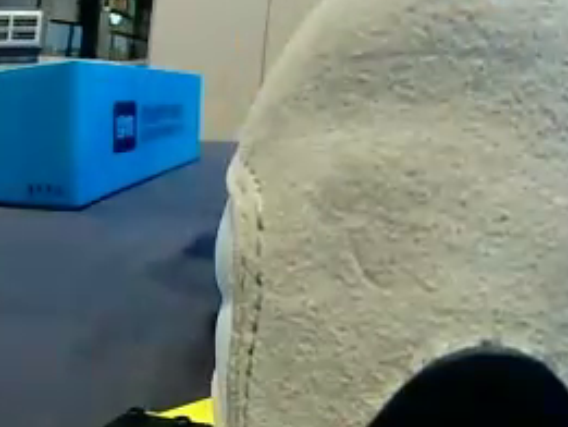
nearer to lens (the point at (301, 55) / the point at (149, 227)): The point at (301, 55)
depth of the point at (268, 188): 7.5 centimeters
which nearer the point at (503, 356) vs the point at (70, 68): The point at (503, 356)
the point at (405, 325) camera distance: 6.3 centimeters
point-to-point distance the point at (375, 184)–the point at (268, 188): 1.8 centimeters
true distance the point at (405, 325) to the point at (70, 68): 42.8 centimeters
